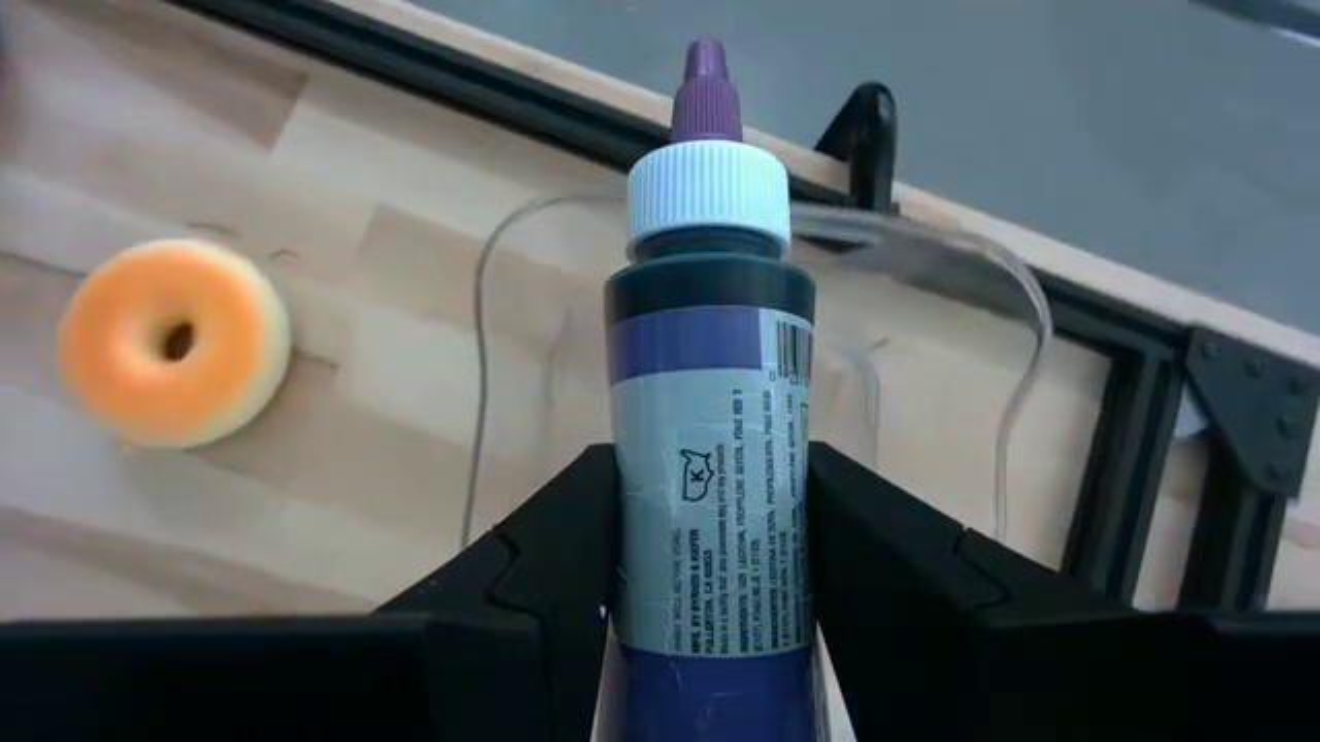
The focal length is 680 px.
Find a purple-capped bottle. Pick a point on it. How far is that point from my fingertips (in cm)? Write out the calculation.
Where the fingertips would meet: pixel (720, 482), depth ~ 10.9 cm
Purple-capped bottle: pixel (702, 392), depth ~ 9.0 cm
Ahead = object depth - fingertip depth = 9.0 - 10.9 = -1.9 cm
Right of the fingertips ~ -0.4 cm
Down from the fingertips ~ -1.5 cm
Distance = sqrt(ahead**2 + right**2 + down**2) = sqrt((-1.9)**2 + (-0.4)**2 + (-1.5)**2) = 2.5 cm
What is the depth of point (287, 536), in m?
0.279
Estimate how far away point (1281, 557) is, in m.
0.287
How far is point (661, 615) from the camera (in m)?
0.088
